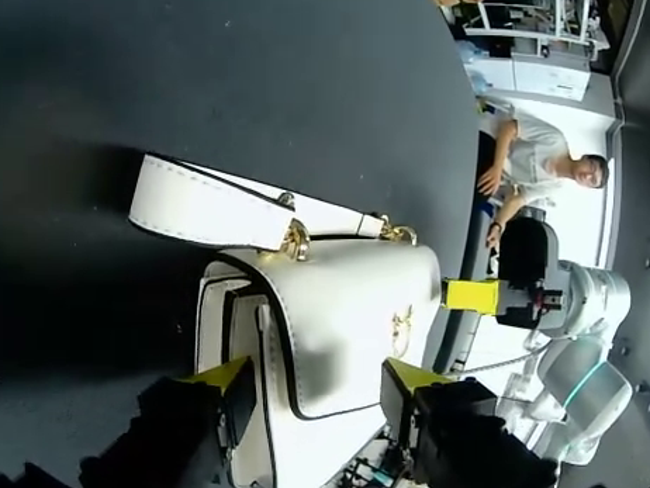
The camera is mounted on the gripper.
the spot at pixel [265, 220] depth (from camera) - 3 in
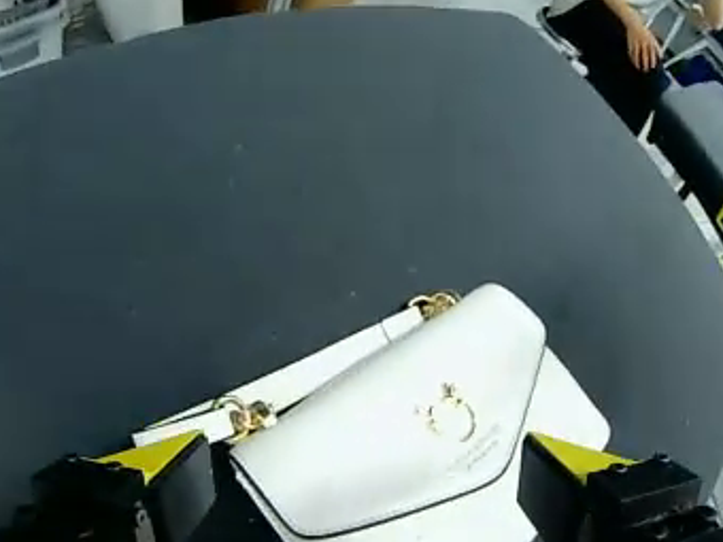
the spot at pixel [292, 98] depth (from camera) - 14 in
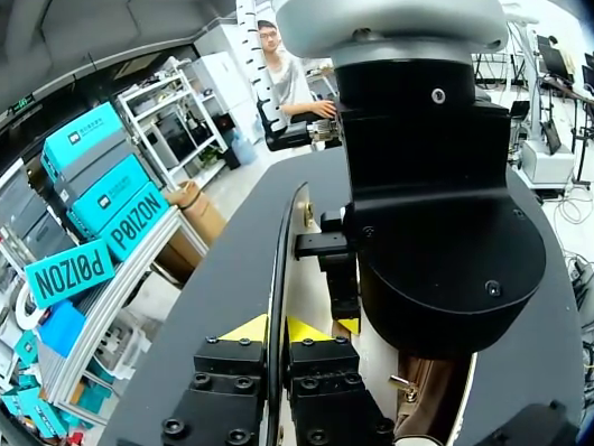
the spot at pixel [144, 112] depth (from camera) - 93 in
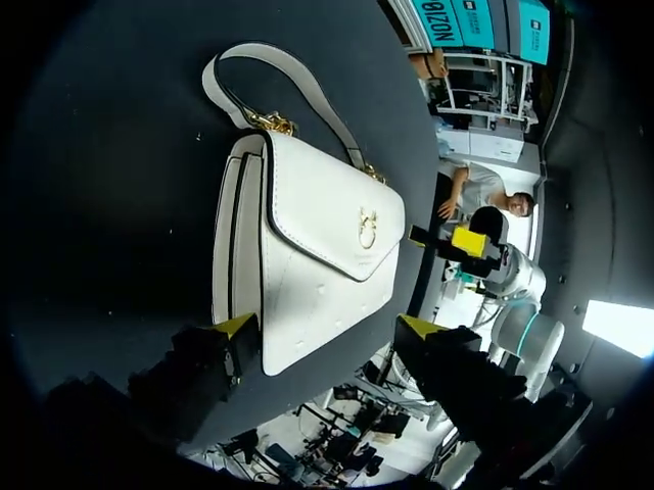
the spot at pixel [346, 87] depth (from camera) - 8 in
